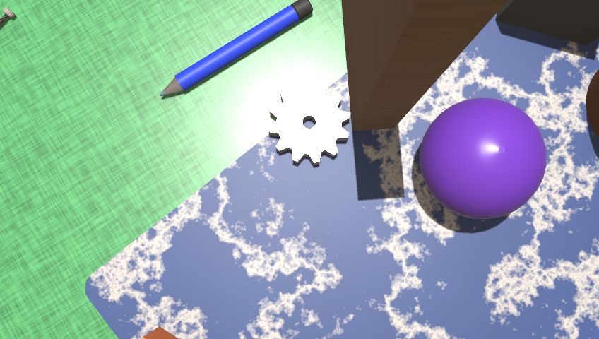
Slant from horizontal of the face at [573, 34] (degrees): 90
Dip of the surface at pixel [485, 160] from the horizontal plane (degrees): 16
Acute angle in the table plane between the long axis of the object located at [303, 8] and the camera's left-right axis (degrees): 32
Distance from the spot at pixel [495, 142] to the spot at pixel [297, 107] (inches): 5
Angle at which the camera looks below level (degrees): 84
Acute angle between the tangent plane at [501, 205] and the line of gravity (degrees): 36
